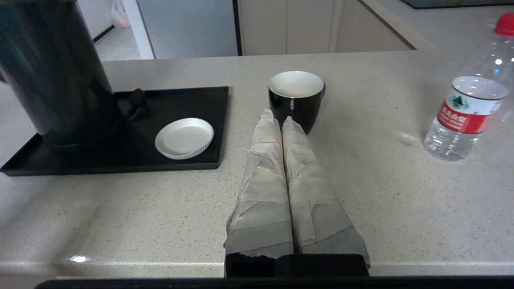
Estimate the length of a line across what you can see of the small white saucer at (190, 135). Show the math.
Physical span: about 9.6 cm
Opposite edges: (157, 150), (212, 127)
Span in pixels = sqrt((212 - 157)^2 + (150 - 127)^2) = 60 px
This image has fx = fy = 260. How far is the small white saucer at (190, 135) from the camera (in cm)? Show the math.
Depth = focal length * physical span / span in pixels = 260 * 9.6 / 60 = 41.6 cm
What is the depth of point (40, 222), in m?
0.330
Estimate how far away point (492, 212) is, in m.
0.338
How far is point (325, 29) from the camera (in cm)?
163.3
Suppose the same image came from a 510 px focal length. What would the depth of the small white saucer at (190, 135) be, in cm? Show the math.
Depth = focal length * physical span / span in pixels = 510 * 9.6 / 60 = 81.6 cm
